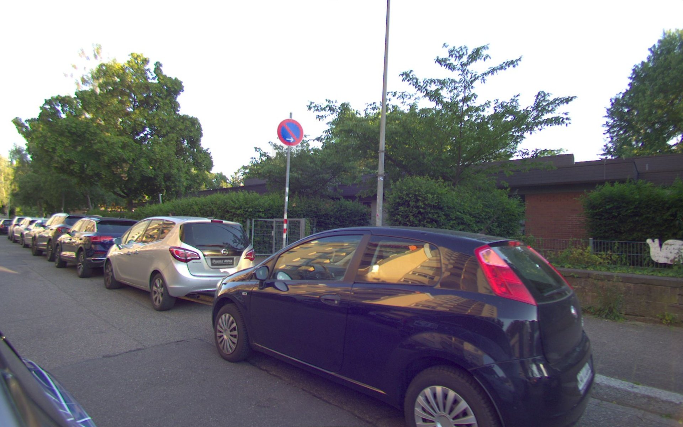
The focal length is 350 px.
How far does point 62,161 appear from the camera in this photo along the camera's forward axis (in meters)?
22.2

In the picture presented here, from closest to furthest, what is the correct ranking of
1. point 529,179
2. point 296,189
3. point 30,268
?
point 30,268 → point 529,179 → point 296,189

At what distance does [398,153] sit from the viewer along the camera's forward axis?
439 inches

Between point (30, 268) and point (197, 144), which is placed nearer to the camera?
point (30, 268)

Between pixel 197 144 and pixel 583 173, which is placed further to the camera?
pixel 197 144

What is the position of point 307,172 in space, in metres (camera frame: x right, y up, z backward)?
(-1.44, 1.95, -17.90)

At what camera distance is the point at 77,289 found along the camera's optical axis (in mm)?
7595

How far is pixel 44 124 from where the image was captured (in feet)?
72.7

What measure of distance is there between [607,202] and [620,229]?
0.93 meters

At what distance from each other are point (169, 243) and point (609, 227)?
1294 cm

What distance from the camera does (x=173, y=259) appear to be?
18.8ft

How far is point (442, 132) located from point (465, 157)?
984 mm

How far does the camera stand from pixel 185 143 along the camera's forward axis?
26.0 metres

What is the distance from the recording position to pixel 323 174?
17.0m

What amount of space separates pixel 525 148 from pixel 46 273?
558 inches

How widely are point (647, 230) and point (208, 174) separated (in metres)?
27.9

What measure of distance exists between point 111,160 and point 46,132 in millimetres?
4499

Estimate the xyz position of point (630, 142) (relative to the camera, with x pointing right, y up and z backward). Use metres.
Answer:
(31.42, 7.22, -37.91)

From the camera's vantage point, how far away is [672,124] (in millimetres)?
35297

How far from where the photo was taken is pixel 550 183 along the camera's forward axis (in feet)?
49.6

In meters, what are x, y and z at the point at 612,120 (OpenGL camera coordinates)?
(32.50, 10.46, -41.75)

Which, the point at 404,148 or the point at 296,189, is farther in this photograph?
the point at 296,189

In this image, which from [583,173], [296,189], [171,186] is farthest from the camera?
[171,186]
